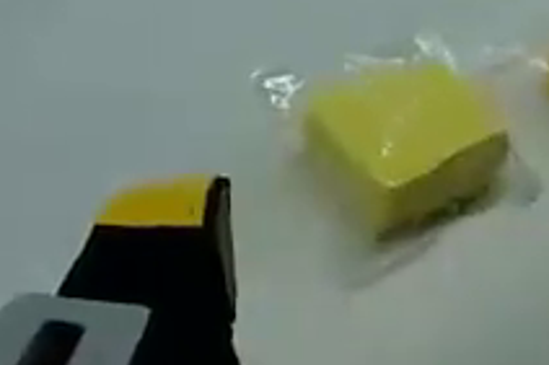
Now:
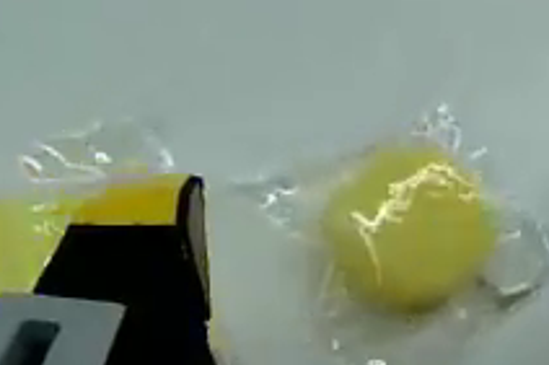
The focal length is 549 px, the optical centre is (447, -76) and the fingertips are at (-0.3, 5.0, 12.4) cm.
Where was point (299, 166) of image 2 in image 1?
[525, 42]
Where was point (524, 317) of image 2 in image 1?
out of view
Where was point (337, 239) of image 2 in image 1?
out of view
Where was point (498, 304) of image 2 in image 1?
out of view
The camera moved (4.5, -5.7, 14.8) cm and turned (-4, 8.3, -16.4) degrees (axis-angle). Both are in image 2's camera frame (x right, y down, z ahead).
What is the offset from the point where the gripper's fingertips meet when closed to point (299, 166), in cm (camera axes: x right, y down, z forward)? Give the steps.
Same point in image 1: (525, 42)
Lens distortion: too large to triangulate
Estimated depth ≈ 25.4 cm
Right of the camera ≈ -7.5 cm
Down from the camera ≈ 12.3 cm
Offset = (right, down, depth) - fingertips = (-7.5, 12.3, 25.4) - (-0.3, 5.0, 12.4) = (-7.2, 7.3, 13.0) cm
Between the fingers? no
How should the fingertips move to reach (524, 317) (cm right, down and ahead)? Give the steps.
Same point in image 1: out of view, so can't triangulate
Estimated depth ≈ 23.5 cm
Right of the camera ≈ 4.1 cm
Down from the camera ≈ 20.9 cm
Offset = (right, down, depth) - fingertips = (4.1, 20.9, 23.5) - (-0.3, 5.0, 12.4) = (4.4, 15.9, 11.1) cm
Between the fingers? no
